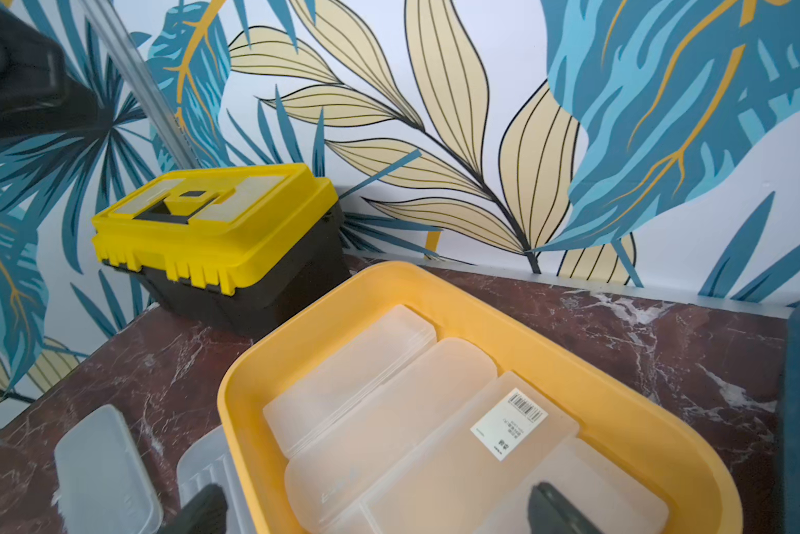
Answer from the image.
- Am I to the right of the yellow tray near (635,432), meaning I should slide left?
A) No
B) Yes
- A)
- Suppose you drive the end effector forward by 3 inches. Would you still come up short of the yellow tray near (635,432)?
A) No
B) Yes
- B)
